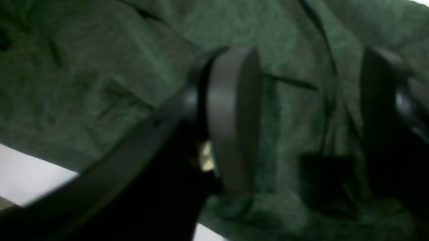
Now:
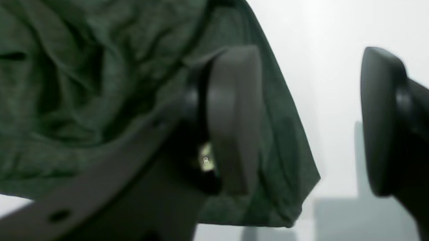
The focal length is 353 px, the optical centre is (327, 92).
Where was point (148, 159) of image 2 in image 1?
on the gripper
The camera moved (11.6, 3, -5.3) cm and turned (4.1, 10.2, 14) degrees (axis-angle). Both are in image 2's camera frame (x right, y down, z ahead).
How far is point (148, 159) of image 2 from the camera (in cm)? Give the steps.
Match in image 1: it moves with the camera, so can't triangulate
Depth by eye ~ 7.0 cm
